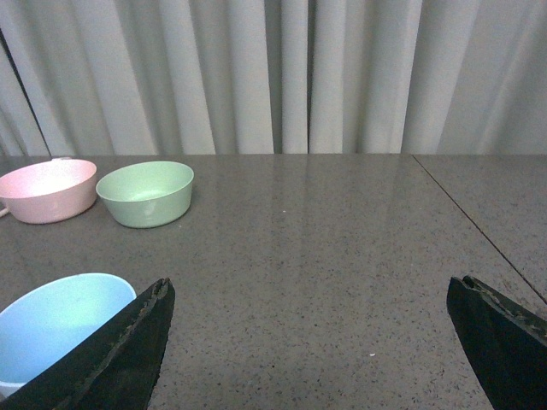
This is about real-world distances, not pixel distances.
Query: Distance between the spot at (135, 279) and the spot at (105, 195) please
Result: Approximately 13.8 centimetres
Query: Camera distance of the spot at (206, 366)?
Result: Approximately 24.7 centimetres
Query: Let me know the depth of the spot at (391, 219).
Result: Approximately 42.2 centimetres
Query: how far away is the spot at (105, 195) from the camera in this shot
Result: Approximately 41.3 centimetres
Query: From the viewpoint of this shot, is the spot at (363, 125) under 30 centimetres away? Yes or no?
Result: No
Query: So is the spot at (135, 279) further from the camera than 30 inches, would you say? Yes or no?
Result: No
